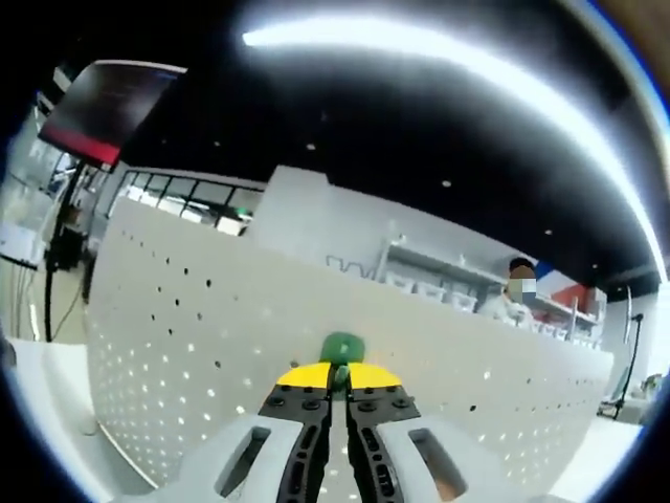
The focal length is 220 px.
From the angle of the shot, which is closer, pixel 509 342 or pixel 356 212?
pixel 509 342

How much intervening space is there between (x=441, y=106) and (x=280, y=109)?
1.650 metres

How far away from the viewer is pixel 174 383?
119mm

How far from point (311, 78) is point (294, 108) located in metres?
0.467

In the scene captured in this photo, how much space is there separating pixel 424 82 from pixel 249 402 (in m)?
2.049

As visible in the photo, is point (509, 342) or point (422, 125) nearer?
point (509, 342)

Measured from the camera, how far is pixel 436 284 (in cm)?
253.4

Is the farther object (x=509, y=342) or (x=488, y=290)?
(x=488, y=290)

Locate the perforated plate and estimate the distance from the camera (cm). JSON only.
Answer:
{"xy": [188, 345], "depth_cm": 12.6}

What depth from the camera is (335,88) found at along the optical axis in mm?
1588

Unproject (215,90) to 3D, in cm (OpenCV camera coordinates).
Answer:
(-145.3, -198.5, 173.4)

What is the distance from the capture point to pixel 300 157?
2700mm

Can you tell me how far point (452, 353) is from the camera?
11.8 centimetres

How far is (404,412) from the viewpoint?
62 mm

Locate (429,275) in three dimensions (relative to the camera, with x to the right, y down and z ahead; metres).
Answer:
(1.109, 0.193, 2.545)

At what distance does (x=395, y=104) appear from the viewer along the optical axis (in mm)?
1585

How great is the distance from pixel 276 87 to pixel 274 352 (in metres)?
2.431

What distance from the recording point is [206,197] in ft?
11.887

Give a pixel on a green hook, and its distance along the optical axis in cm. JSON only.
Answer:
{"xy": [341, 348], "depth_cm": 11.8}
